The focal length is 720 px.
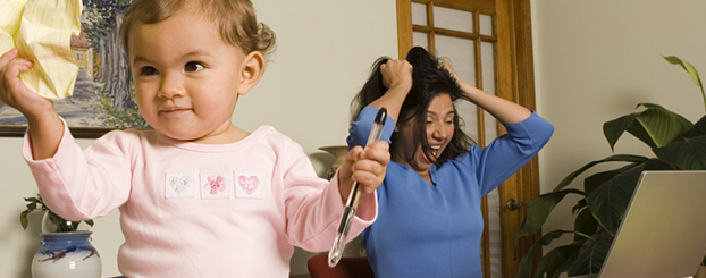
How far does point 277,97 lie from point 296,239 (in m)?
2.31

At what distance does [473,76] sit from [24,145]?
3500 millimetres

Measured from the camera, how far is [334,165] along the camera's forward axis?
3.11 meters

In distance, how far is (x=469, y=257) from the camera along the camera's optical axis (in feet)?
6.63

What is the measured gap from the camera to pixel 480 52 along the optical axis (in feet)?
13.6

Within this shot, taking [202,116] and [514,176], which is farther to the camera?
[514,176]

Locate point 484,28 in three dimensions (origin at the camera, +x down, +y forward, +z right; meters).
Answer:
(-0.64, 4.22, 0.77)

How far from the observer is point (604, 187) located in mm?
2678

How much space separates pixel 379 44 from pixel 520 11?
1107 mm

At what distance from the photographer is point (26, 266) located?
8.86 feet

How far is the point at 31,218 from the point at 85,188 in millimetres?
2036

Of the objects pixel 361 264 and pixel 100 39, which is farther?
pixel 100 39

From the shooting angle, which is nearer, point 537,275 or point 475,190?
point 475,190

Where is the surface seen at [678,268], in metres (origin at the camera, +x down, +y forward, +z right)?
(0.25, 1.39, 0.63)

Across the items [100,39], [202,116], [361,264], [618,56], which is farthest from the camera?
[618,56]

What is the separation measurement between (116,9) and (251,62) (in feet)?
6.67

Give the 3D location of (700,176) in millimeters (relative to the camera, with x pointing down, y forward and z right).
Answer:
(67, 1291, 626)

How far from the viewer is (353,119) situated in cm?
231

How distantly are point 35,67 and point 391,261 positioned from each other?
127cm

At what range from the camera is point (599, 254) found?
269 centimetres

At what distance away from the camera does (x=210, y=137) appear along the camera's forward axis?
105 cm

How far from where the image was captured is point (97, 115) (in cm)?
285

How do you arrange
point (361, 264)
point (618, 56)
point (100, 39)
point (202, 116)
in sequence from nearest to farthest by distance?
1. point (202, 116)
2. point (361, 264)
3. point (100, 39)
4. point (618, 56)
